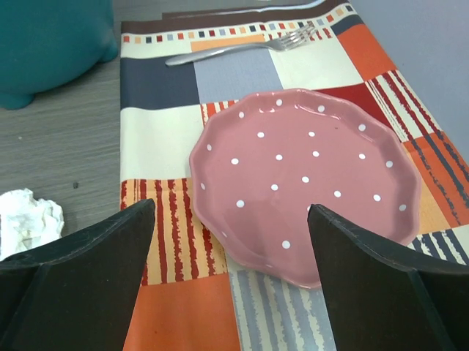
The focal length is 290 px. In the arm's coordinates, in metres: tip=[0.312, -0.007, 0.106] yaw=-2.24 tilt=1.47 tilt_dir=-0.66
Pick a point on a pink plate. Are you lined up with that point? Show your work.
Pink plate: at (283, 151)
Going straight down, the gripper lands at: (232, 254)
Gap right in the image: about 0.048 m
Gap up in the image: about 0.103 m
Image right, in the arm's axes = (cos(yaw), sin(yaw)) = (cos(-2.24), sin(-2.24)) = (-0.620, -0.784)
Image up, in the arm's axes = (-sin(yaw), cos(yaw)) = (0.784, -0.620)
Move = gap right * image right + gap up * image up = 0.048 * (-0.620, -0.784) + 0.103 * (0.784, -0.620) = (0.051, -0.101) m
New position = tip + move = (0.312, -0.007) + (0.051, -0.101) = (0.363, -0.108) m
Length of the move = sqrt(0.051^2 + (-0.101)^2) = 0.113 m
Lined up (within 0.02 m)? 0.113 >= 0.02, so no
